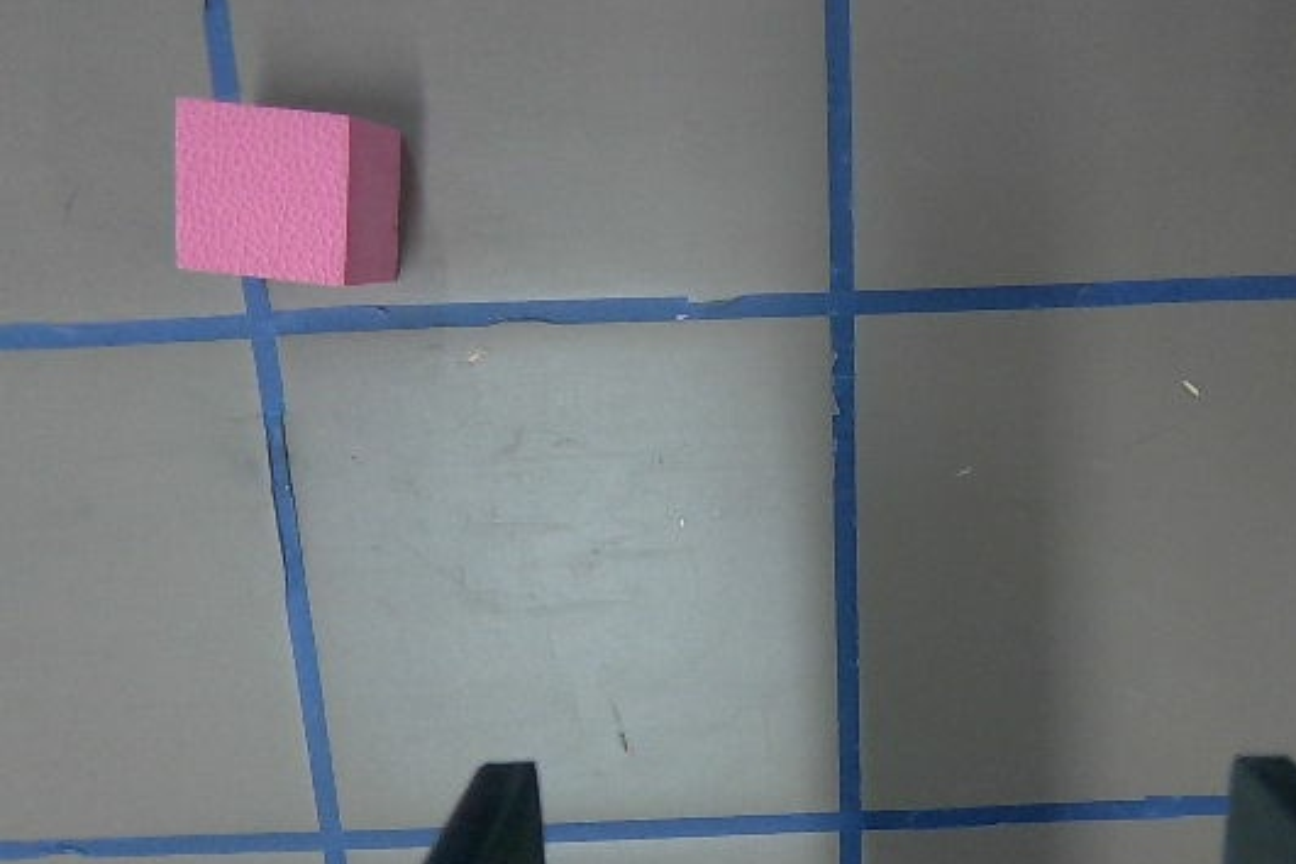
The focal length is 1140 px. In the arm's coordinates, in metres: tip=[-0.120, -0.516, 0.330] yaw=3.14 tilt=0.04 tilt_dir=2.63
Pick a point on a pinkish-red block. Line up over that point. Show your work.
Pinkish-red block: pixel (281, 191)
Going straight down, the gripper lands at: (815, 411)
Error right in the picture ~ -0.189 m
Error up in the picture ~ 0.093 m
Picture right, in the arm's axes = (cos(yaw), sin(yaw)) = (cos(3.14), sin(3.14)) = (-1.000, 0.002)
Picture up, in the arm's axes = (-sin(yaw), cos(yaw)) = (-0.002, -1.000)
Move = error right * picture right + error up * picture up = -0.189 * (-1.000, 0.002) + 0.093 * (-0.002, -1.000) = (0.189, -0.093) m
Target = tip + move = (-0.120, -0.516) + (0.189, -0.093) = (0.069, -0.609) m
Distance to move = sqrt(0.189**2 + (-0.093)**2) = 0.211 m
Lined up before the move (within 0.02 m)? 0.211 >= 0.02, so no
